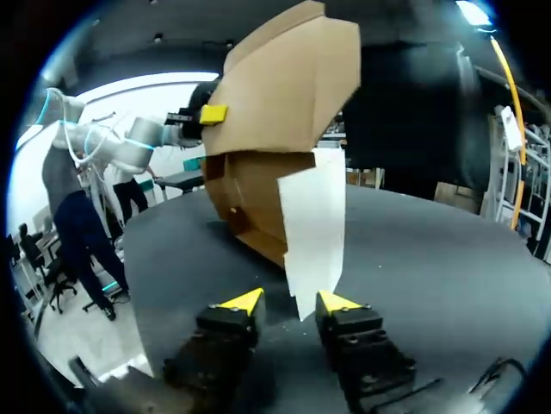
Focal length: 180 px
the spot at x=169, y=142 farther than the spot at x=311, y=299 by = 8.5 inches
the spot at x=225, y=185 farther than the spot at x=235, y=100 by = 4.7 inches
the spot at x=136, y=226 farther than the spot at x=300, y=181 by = 11.6 inches
